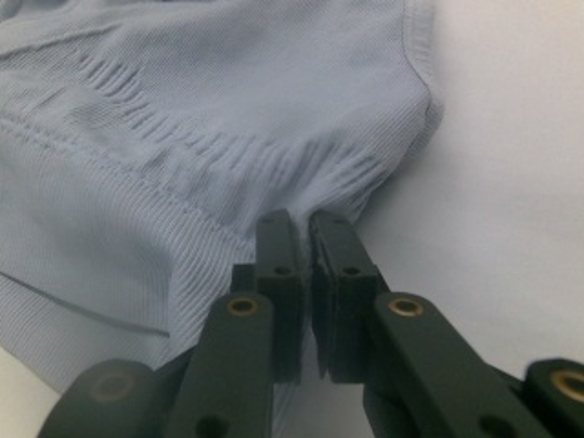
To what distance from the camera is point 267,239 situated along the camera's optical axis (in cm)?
9.0

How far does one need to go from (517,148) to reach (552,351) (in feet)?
0.272

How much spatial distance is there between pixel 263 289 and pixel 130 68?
0.468 feet

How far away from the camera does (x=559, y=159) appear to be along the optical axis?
0.163m

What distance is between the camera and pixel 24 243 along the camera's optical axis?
131 millimetres

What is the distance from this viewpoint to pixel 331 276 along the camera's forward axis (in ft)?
0.261

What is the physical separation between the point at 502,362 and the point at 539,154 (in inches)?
3.51

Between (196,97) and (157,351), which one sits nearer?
(157,351)

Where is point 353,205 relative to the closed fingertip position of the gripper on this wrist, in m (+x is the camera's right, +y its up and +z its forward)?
(0.018, 0.011, 0.012)

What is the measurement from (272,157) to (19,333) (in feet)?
0.308

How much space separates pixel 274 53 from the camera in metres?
0.175

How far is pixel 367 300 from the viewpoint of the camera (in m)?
0.077

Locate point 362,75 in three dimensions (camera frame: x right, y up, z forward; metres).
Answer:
(0.028, 0.058, 0.162)

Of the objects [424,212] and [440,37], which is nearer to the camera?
[424,212]

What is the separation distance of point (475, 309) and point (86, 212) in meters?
0.128

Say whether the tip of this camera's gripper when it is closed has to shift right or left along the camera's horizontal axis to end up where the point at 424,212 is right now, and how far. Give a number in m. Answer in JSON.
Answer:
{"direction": "right", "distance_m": 0.049}

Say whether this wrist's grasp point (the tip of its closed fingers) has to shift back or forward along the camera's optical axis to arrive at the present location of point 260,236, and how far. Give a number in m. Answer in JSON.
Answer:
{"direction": "back", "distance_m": 0.020}

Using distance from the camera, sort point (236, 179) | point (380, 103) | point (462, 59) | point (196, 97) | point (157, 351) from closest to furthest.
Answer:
1. point (157, 351)
2. point (236, 179)
3. point (380, 103)
4. point (196, 97)
5. point (462, 59)

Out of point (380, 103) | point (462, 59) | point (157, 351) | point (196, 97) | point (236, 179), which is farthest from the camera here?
point (462, 59)

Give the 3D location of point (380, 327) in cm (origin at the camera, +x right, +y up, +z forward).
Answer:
(1.5, -1.8, 6.9)

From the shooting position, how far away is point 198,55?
6.90 inches

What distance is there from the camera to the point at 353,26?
17.8 cm

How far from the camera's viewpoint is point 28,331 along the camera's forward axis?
112 millimetres

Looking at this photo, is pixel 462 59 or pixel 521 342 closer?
pixel 521 342

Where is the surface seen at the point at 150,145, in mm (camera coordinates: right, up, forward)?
(-53, 28, 146)

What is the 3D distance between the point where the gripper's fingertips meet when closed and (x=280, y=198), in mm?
17

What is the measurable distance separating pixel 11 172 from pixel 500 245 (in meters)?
0.183
